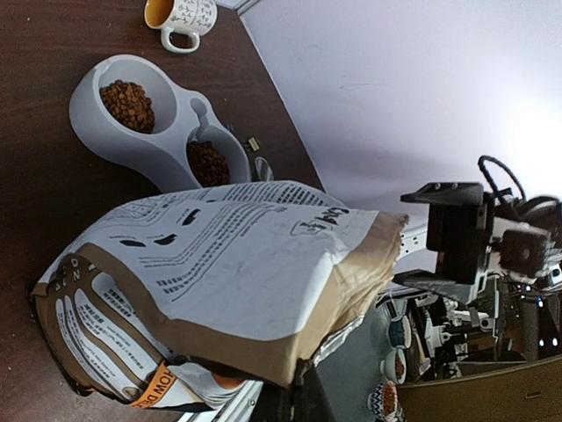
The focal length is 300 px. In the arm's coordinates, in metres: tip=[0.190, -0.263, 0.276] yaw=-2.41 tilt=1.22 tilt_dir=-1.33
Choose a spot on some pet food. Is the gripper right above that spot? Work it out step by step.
Pet food: pixel (126, 100)
Going straight down, the gripper lands at: (156, 366)
Error right in the image ≈ -0.065 m
Error up in the image ≈ 0.307 m
Image right, in the arm's axes = (cos(yaw), sin(yaw)) = (cos(-2.41), sin(-2.41)) = (-0.744, -0.668)
Image up, in the arm's axes = (-sin(yaw), cos(yaw)) = (0.668, -0.744)
Move = error right × image right + error up × image up = -0.065 × (-0.744, -0.668) + 0.307 × (0.668, -0.744) = (0.253, -0.185) m
Goal = tip + move = (0.190, -0.263) + (0.253, -0.185) = (0.443, -0.448) m
Length of the move = √(0.253² + (-0.185)²) = 0.313 m
Lined up (within 0.02 m)? 0.313 ≥ 0.02, so no
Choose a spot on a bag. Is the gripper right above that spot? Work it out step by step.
Bag: pixel (194, 294)
Going straight down, the gripper lands at: (156, 366)
Error right in the image ≈ -0.017 m, after correcting for the viewing angle (in raw pixels, the point is right of the landing spot)
Error up in the image ≈ 0.032 m
Image right, in the arm's axes = (cos(yaw), sin(yaw)) = (cos(-2.41), sin(-2.41)) = (-0.744, -0.668)
Image up, in the arm's axes = (-sin(yaw), cos(yaw)) = (0.668, -0.744)
Move = error right × image right + error up × image up = -0.017 × (-0.744, -0.668) + 0.032 × (0.668, -0.744) = (0.034, -0.012) m
Goal = tip + move = (0.190, -0.263) + (0.034, -0.012) = (0.224, -0.275) m
Length of the move = √(0.034² + (-0.012)²) = 0.036 m
Lined up (within 0.02 m)? 0.036 ≥ 0.02, so no
